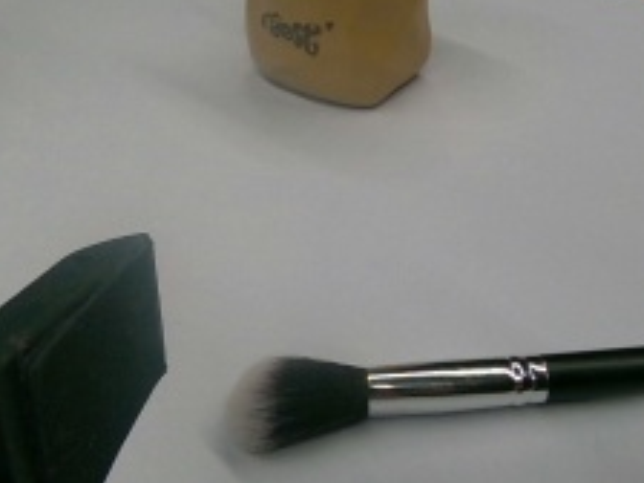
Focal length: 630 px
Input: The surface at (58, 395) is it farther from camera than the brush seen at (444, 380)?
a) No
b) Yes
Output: a)
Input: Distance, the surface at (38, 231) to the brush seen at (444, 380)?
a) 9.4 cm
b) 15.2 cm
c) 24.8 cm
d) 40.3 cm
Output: b)
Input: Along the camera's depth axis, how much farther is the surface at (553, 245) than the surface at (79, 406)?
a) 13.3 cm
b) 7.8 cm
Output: a)
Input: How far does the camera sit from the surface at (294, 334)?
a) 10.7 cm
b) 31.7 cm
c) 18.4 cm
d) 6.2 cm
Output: c)
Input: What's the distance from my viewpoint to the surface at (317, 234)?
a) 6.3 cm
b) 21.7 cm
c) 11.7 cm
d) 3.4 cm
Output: b)
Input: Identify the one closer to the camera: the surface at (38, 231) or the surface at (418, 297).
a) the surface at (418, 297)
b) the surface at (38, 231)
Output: a)
